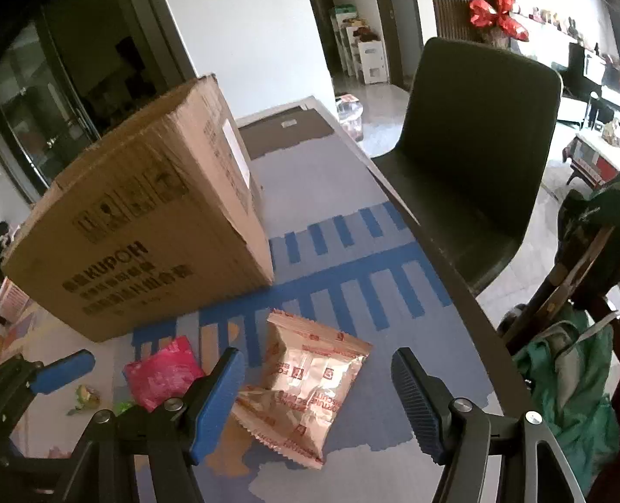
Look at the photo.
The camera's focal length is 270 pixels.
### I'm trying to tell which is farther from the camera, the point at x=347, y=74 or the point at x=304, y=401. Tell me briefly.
The point at x=347, y=74 is further.

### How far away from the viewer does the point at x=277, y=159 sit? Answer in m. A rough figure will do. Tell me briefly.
Estimated at 0.35 m.

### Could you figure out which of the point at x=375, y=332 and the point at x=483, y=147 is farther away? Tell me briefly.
The point at x=483, y=147, I'd say.

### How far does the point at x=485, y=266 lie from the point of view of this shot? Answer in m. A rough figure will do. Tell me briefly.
Roughly 0.41 m.

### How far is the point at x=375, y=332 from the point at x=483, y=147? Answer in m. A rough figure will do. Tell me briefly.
My estimate is 0.47 m.

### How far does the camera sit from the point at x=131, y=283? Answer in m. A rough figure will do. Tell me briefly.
Depth: 0.17 m.

